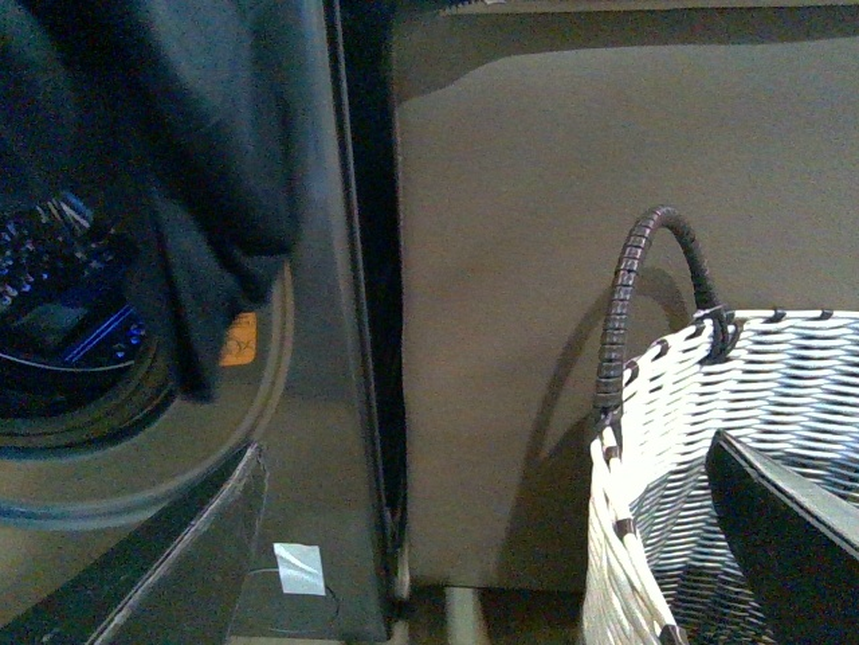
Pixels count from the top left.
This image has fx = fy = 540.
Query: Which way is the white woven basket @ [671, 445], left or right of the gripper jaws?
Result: right
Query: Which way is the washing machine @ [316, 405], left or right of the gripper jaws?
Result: left
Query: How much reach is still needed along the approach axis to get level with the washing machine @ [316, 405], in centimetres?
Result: 21.5
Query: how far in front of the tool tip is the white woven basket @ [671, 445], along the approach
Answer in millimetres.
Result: 159
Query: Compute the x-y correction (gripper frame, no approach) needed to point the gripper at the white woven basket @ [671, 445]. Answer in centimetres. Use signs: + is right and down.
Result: [13.3, 14.4]
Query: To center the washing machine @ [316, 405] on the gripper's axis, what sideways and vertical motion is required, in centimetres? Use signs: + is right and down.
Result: [-8.7, 15.9]
